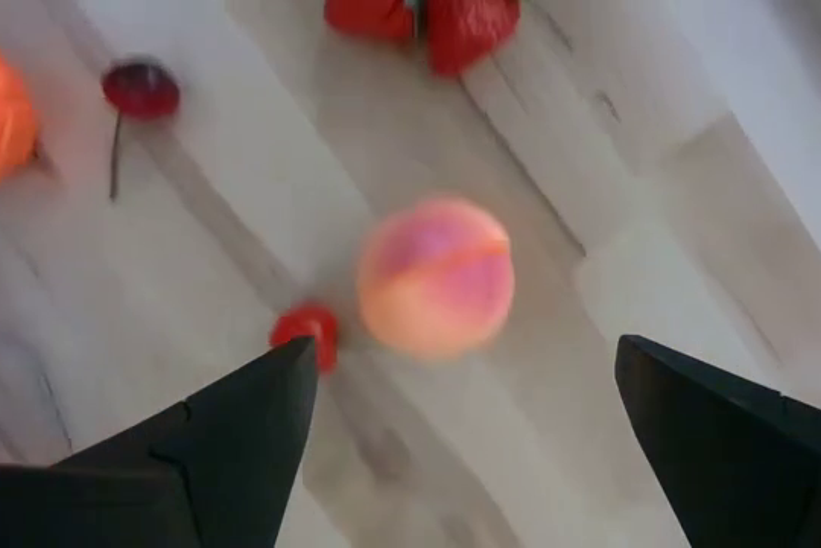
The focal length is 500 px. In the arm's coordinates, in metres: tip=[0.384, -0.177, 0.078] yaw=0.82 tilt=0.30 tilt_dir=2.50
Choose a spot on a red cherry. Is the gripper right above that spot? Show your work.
Red cherry: at (309, 320)
Spot straight below the gripper: (473, 324)
Offset right in the image ≈ -0.057 m
Offset up in the image ≈ -0.003 m
Image right, in the arm's axes = (cos(yaw), sin(yaw)) = (cos(0.82), sin(0.82)) = (0.682, 0.731)
Image up, in the arm's axes = (-sin(yaw), cos(yaw)) = (-0.731, 0.682)
Move = offset right * image right + offset up * image up = -0.057 * (0.682, 0.731) + (-0.003) * (-0.731, 0.682) = (-0.037, -0.044) m
Goal = tip + move = (0.384, -0.177) + (-0.037, -0.044) = (0.347, -0.221) m
Distance to move = sqrt((-0.037)^2 + (-0.044)^2) = 0.057 m
Lined up (within 0.02 m)? 0.057 >= 0.02, so no
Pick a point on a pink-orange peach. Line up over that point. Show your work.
Pink-orange peach: at (434, 265)
Spot straight below the gripper: (473, 324)
Offset right in the image ≈ -0.012 m
Offset up in the image ≈ 0.019 m
Image right, in the arm's axes = (cos(yaw), sin(yaw)) = (cos(0.82), sin(0.82)) = (0.682, 0.731)
Image up, in the arm's axes = (-sin(yaw), cos(yaw)) = (-0.731, 0.682)
Move = offset right * image right + offset up * image up = -0.012 * (0.682, 0.731) + 0.019 * (-0.731, 0.682) = (-0.022, 0.004) m
Goal = tip + move = (0.384, -0.177) + (-0.022, 0.004) = (0.362, -0.173) m
Distance to move = sqrt((-0.022)^2 + 0.004^2) = 0.022 m
Already lined up (within 0.02 m)? 0.022 >= 0.02, so no
